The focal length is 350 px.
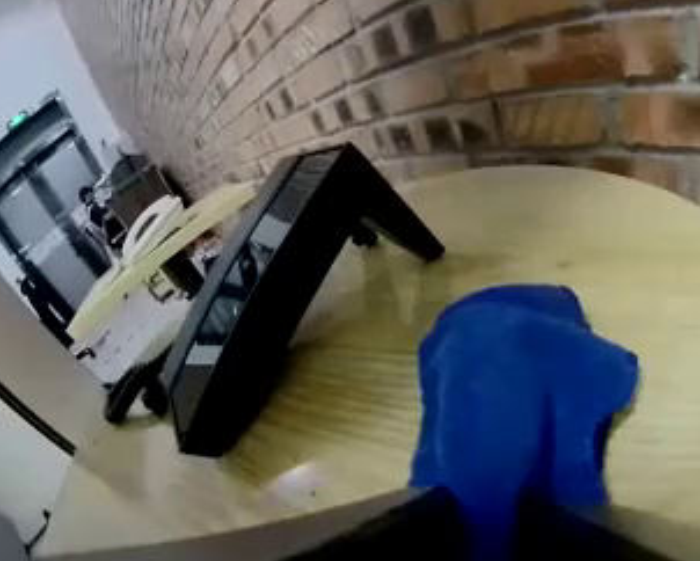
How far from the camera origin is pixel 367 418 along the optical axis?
17.0 cm

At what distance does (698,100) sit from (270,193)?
1.086ft

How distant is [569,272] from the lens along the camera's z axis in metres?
0.175

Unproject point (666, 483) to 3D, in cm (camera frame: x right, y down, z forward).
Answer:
(9.7, 6.7, 7.0)

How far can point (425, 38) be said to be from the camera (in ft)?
1.150

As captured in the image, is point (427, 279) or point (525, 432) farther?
point (427, 279)

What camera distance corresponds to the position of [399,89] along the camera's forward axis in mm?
431

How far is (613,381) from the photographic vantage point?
3.82 inches

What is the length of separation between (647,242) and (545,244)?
6.7 cm

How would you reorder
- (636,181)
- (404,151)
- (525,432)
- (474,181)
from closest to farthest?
(525,432), (636,181), (474,181), (404,151)

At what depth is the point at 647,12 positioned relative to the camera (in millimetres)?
162

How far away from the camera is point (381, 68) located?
43.6cm

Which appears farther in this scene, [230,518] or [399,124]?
[399,124]

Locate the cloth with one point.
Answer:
[518, 402]

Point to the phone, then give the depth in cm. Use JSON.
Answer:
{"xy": [263, 297], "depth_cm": 19.9}

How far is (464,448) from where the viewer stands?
98 mm

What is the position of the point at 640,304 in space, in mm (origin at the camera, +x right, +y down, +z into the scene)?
(138, 9, 129)

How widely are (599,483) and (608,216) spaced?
7.44 inches

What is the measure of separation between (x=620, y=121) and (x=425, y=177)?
0.967 ft
